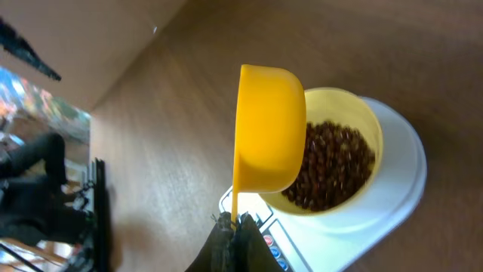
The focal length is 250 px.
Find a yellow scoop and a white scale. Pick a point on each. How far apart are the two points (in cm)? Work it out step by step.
Yellow scoop: pixel (270, 106), depth ≈ 10.1 cm
White scale: pixel (315, 244), depth ≈ 23.0 cm
Gap in the image plane ≈ 12.9 cm
Depth gap = 23.0 - 10.1 = 12.9 cm
Total distance = √(gap in the image plane² + depth gap²) = √(12.9² + 12.9²) = 18.2 cm
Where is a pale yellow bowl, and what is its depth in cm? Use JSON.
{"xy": [334, 105], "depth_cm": 23.2}
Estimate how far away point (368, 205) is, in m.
0.205
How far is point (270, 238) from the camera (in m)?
0.261
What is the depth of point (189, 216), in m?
0.373
